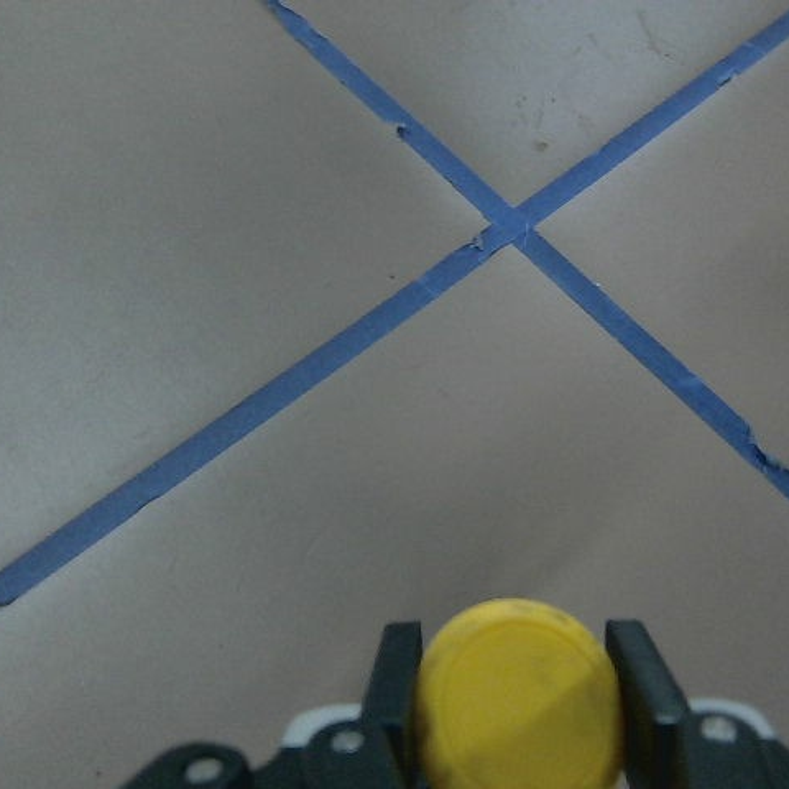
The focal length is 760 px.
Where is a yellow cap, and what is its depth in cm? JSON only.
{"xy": [515, 691], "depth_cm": 12.8}
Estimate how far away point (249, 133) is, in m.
0.28
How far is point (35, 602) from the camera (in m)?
0.21
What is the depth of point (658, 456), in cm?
23.4
